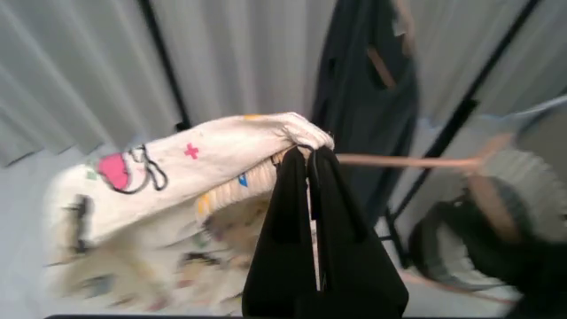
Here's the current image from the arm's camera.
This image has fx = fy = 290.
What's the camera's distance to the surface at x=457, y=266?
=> Estimated at 0.82m.
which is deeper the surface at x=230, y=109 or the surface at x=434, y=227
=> The surface at x=230, y=109 lies farther out.
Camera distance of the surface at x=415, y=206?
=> Maybe 1.36m.
